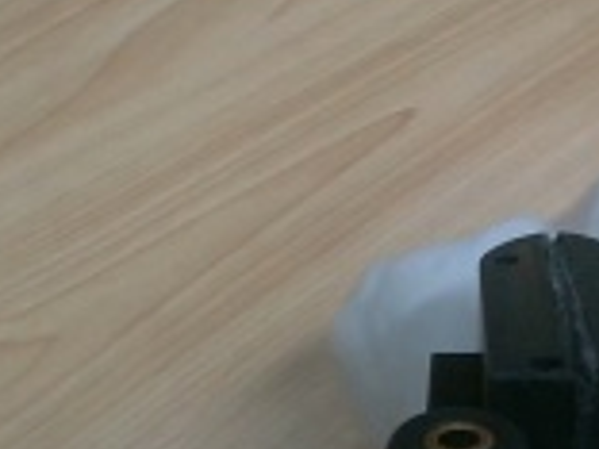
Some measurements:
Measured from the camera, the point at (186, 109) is 21.1 centimeters away.
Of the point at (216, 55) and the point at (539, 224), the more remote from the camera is the point at (216, 55).
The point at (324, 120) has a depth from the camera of 20.3 centimeters.
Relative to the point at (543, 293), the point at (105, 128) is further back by 11.9 centimeters.
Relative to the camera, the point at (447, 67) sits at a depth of 20.9 centimeters.
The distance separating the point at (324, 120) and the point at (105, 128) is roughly 5.1 centimeters.
